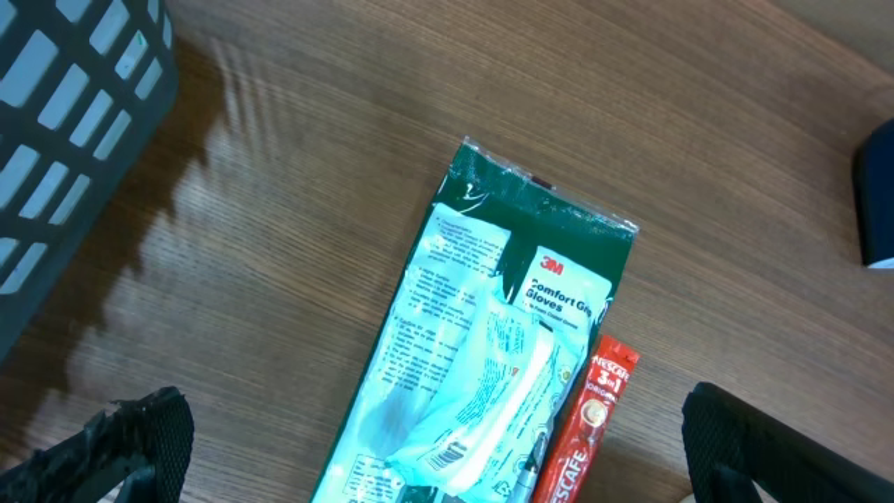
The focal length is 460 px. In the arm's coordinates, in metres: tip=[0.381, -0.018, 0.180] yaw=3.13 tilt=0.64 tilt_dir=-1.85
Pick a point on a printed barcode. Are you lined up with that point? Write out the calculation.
Printed barcode: pixel (454, 453)
Going straight down, the gripper lands at: (386, 354)
Error right in the picture ≈ 0.036 m
Error up in the picture ≈ -0.050 m
Picture right, in the arm's axes = (cos(yaw), sin(yaw)) = (cos(3.13), sin(3.13)) = (-1.000, 0.012)
Picture up, in the arm's axes = (-sin(yaw), cos(yaw)) = (-0.012, -1.000)
Move = error right × picture right + error up × picture up = 0.036 × (-1.000, 0.012) + (-0.050) × (-0.012, -1.000) = (-0.035, 0.050) m
Goal = tip + move = (0.381, -0.018) + (-0.035, 0.050) = (0.346, 0.032) m
Length of the move = √((-0.035)² + 0.050²) = 0.061 m
Lined up (within 0.02 m)? 0.061 ≥ 0.02, so no
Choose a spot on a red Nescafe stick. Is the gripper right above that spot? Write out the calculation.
Red Nescafe stick: pixel (616, 358)
Going straight down, the gripper lands at: (386, 354)
Error right in the picture ≈ 0.155 m
Error up in the picture ≈ -0.003 m
Picture right, in the arm's axes = (cos(yaw), sin(yaw)) = (cos(3.13), sin(3.13)) = (-1.000, 0.012)
Picture up, in the arm's axes = (-sin(yaw), cos(yaw)) = (-0.012, -1.000)
Move = error right × picture right + error up × picture up = 0.155 × (-1.000, 0.012) + (-0.003) × (-0.012, -1.000) = (-0.155, 0.005) m
Goal = tip + move = (0.381, -0.018) + (-0.155, 0.005) = (0.226, -0.013) m
Length of the move = √((-0.155)² + 0.005²) = 0.155 m
Lined up (within 0.02 m)? 0.155 ≥ 0.02, so no
